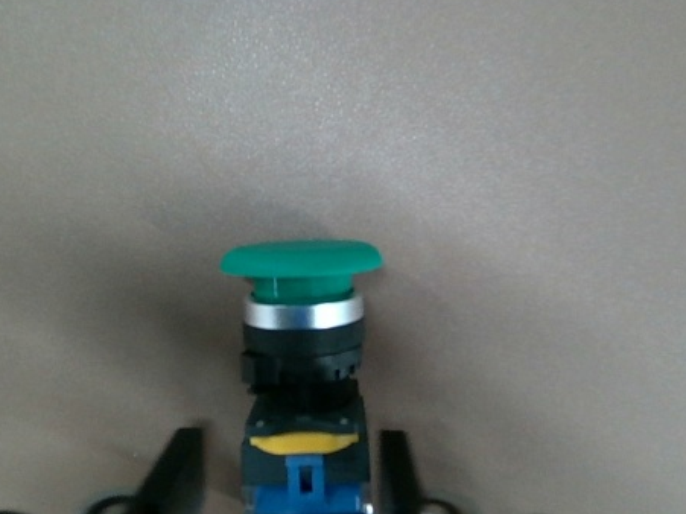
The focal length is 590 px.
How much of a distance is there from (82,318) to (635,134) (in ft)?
0.522

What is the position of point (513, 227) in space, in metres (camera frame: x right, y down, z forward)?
(0.046, -0.008, 0.161)

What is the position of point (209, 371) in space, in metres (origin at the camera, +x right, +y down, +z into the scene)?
(-0.037, 0.032, 0.163)

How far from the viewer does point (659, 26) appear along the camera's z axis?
15.7 cm

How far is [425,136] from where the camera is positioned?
158 millimetres

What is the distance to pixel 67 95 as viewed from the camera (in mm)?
156

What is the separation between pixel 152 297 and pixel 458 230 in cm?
8.6

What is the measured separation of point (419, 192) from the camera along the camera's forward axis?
16.0 cm

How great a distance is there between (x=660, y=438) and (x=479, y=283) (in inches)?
2.70

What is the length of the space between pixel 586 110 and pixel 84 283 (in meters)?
0.145

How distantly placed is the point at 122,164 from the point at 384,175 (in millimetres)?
71

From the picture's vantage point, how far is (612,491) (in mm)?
168

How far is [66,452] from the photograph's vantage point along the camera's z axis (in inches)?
6.48

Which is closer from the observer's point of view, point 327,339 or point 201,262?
point 327,339

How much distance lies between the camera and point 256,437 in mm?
129

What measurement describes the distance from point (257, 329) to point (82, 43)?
91 millimetres

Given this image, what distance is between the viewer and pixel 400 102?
15.8 cm

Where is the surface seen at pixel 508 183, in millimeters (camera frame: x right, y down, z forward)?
(45, -20, 160)

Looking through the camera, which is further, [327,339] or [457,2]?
[457,2]

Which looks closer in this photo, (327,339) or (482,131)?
(327,339)

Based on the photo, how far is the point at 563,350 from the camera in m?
0.164
